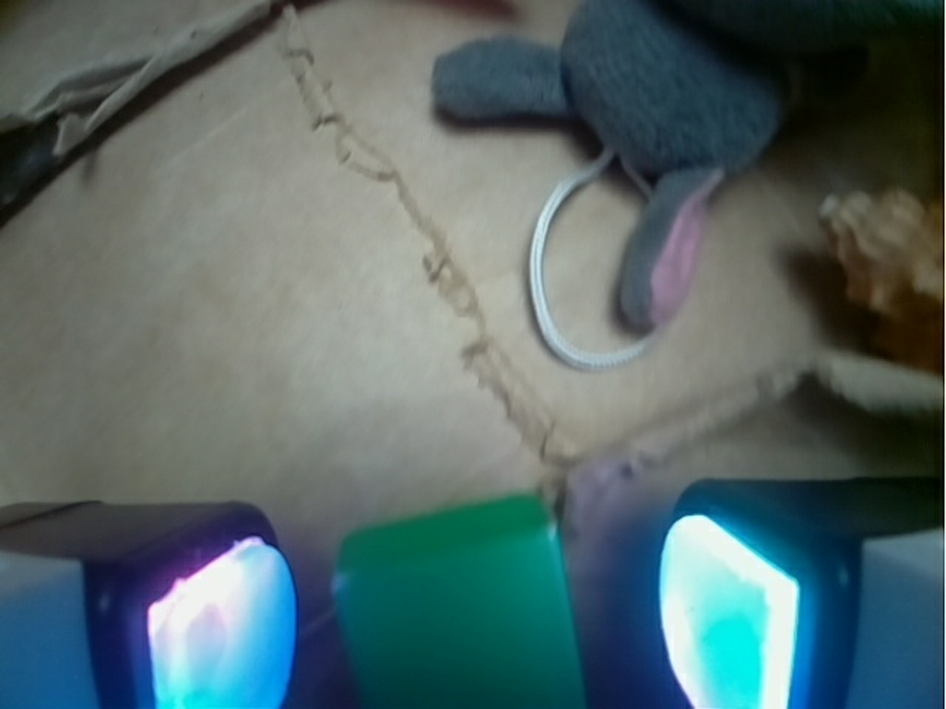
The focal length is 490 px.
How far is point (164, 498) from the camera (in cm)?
8.6
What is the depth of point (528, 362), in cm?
8.8
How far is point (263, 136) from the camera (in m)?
0.092
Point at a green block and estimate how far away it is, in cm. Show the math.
Position in the image: (451, 598)
Edge pixels: (344, 635), (567, 598)
Size in the image = √((567 − 344)² + (635 − 598)²) = 226 px
True size ≈ 3.0 cm
Distance = focal length × true size ÷ size in the image = 490 × 3.0 ÷ 226 = 6.5 cm
